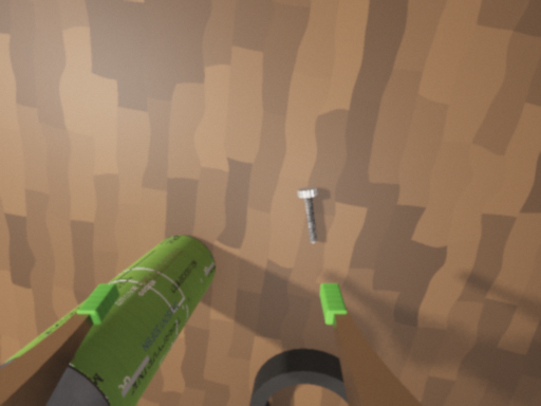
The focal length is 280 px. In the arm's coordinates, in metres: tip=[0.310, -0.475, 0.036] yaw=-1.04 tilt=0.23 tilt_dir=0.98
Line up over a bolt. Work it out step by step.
Bolt: pixel (310, 207)
Where the gripper would land: (256, 218)
Error right in the image ≈ 0.041 m
Error up in the image ≈ 0.013 m
Image right, in the arm's axes = (cos(yaw), sin(yaw)) = (cos(-1.04), sin(-1.04)) = (0.506, -0.862)
Image up, in the arm's axes = (-sin(yaw), cos(yaw)) = (0.862, 0.506)
Move = error right * image right + error up * image up = 0.041 * (0.506, -0.862) + 0.013 * (0.862, 0.506) = (0.032, -0.029) m
Target = tip + move = (0.310, -0.475) + (0.032, -0.029) = (0.342, -0.504) m
Distance to move = sqrt(0.032^2 + (-0.029)^2) = 0.043 m
Lined up to begin with (within 0.02 m)? 0.043 >= 0.02, so no
